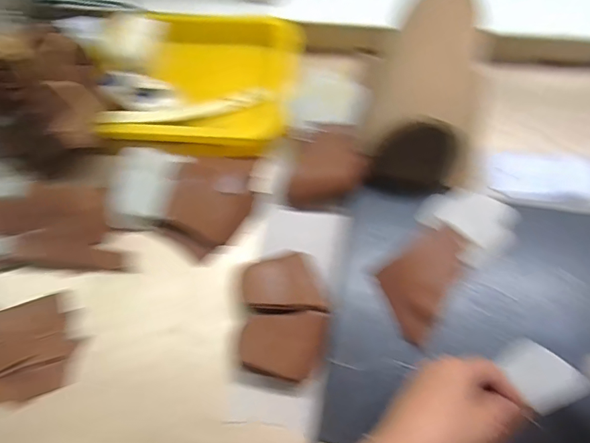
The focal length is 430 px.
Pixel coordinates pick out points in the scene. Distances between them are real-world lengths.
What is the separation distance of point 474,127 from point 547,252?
16.3cm

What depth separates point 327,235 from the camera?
47.7 centimetres

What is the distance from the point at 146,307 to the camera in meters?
0.47

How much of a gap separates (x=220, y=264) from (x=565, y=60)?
1.607ft

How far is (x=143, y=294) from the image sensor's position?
472 millimetres

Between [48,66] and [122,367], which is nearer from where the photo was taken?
[122,367]

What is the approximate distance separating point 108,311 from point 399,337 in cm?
30.4

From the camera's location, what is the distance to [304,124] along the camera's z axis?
1.606 ft

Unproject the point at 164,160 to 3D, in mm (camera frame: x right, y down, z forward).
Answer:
(-151, -70, 502)

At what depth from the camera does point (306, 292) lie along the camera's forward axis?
1.418ft

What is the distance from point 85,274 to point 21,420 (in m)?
0.15

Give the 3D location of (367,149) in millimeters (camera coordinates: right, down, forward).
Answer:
(76, -75, 450)

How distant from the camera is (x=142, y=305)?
467mm

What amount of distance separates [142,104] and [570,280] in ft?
1.69

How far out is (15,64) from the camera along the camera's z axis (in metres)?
0.46

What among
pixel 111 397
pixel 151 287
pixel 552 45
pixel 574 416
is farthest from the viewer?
pixel 552 45

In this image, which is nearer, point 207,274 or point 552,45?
point 207,274

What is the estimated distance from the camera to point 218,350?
0.43m

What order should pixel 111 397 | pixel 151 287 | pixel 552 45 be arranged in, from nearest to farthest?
pixel 111 397
pixel 151 287
pixel 552 45

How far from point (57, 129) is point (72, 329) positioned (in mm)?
214

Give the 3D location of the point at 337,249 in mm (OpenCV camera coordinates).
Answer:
(46, 30, 467)

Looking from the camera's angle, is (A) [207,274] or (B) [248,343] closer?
(B) [248,343]

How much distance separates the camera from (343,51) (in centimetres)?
56.2
